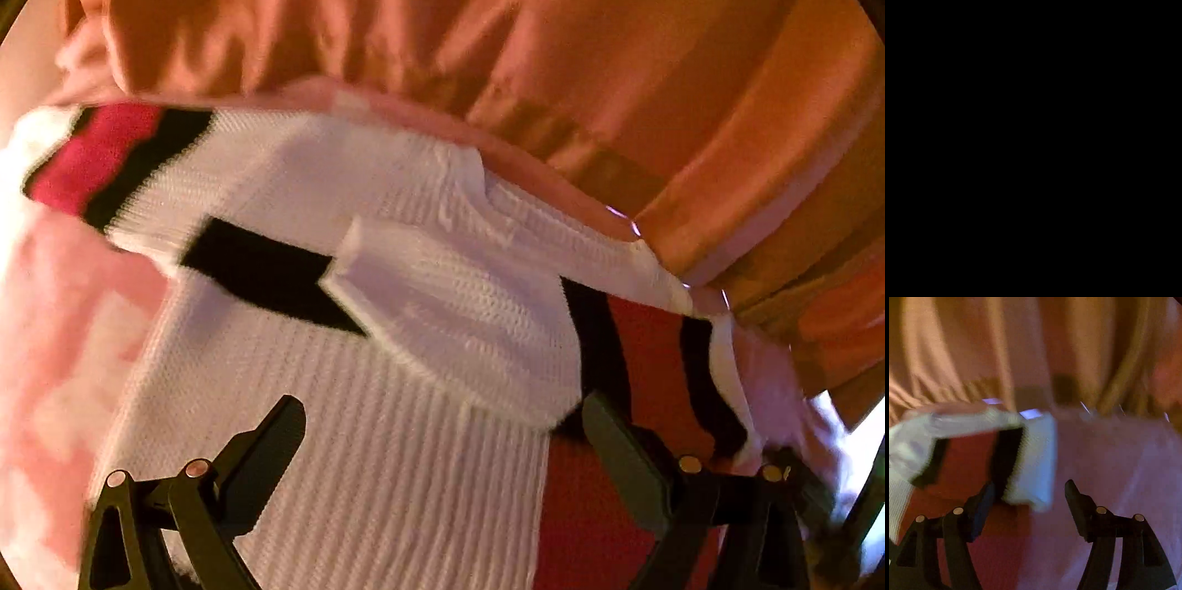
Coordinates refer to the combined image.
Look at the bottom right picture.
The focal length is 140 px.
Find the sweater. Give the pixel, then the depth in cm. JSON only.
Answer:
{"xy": [965, 459], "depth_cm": 25.5}

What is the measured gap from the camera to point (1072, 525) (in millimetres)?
175

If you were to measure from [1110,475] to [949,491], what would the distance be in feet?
0.970

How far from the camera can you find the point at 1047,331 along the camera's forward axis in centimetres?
24.8

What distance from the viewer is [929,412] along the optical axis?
0.392 m

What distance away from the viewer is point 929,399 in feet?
1.222

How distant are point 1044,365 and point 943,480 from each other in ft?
1.110

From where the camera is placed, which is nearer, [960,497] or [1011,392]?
[960,497]

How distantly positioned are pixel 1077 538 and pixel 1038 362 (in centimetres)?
35.7

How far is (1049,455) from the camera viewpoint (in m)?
0.265

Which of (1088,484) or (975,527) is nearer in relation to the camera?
(975,527)

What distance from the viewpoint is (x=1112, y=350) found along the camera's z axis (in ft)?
0.808

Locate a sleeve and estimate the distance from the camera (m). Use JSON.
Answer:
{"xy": [1038, 468], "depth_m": 0.244}

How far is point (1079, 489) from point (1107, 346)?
1.066 ft

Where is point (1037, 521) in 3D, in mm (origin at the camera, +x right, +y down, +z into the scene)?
(4, 114, 181)

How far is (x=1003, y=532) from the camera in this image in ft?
0.541

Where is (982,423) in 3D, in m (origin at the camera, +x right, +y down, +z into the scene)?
(-0.135, -0.054, 0.339)

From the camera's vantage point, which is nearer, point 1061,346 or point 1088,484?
point 1088,484

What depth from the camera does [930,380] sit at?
313 mm
